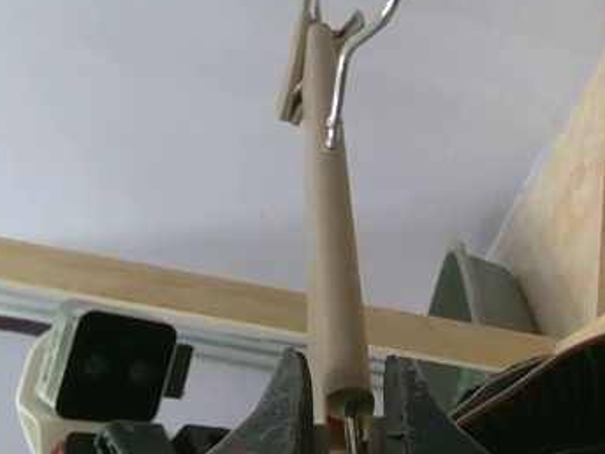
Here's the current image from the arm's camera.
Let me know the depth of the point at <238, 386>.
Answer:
The point at <238, 386> sits about 100.8 centimetres away.
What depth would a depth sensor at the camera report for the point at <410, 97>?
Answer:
The depth is 67.4 centimetres.
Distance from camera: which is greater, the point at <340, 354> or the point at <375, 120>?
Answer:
The point at <375, 120> is the farther one.
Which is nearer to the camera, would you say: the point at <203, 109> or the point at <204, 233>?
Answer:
The point at <203, 109> is in front.
